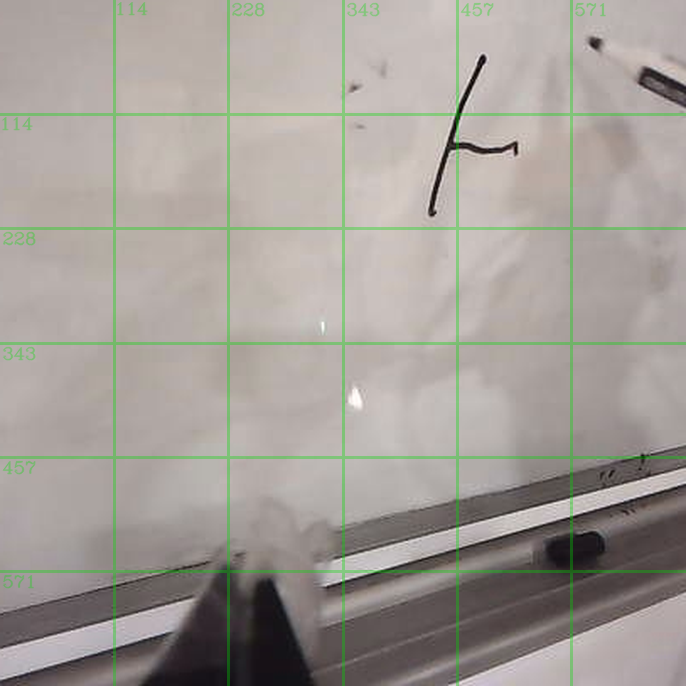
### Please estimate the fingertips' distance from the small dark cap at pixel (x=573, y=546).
That's about 430mm.

